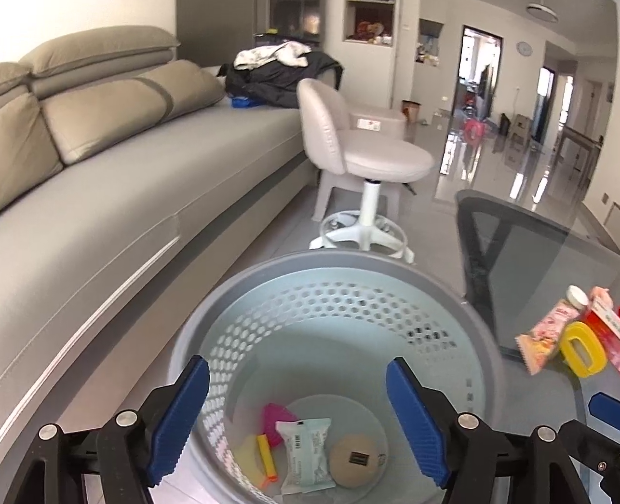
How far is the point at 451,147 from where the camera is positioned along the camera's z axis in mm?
2902

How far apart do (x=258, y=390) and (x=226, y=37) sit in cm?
167.0

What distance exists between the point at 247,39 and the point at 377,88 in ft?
3.751

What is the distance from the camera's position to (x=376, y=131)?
100.3 cm

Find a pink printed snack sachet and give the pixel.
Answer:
(544, 334)

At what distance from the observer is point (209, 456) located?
0.470ft

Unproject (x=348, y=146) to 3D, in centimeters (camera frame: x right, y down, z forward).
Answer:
(10.2, -28.1, 74.6)

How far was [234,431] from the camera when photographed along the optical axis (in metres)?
0.258

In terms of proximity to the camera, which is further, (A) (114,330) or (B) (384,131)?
(B) (384,131)

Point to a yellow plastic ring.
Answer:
(583, 349)

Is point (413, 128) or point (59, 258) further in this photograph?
point (413, 128)

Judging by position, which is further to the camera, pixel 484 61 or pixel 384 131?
pixel 484 61

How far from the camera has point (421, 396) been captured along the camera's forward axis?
0.080 metres

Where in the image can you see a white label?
(613, 323)

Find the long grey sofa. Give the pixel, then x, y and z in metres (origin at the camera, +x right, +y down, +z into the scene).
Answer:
[71, 210], at (-0.385, -0.080, 0.363)

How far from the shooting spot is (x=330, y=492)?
295 millimetres

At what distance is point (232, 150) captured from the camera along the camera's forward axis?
584 mm

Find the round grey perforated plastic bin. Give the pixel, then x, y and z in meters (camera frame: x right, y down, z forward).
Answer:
(336, 306), at (0.030, 0.062, 0.331)

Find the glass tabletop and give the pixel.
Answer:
(553, 260)

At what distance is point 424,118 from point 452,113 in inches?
68.56

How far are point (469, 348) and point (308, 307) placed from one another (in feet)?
0.584

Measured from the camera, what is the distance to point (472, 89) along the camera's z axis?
431.3 cm

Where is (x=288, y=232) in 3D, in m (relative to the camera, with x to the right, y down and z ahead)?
(-0.084, -0.077, 1.142)
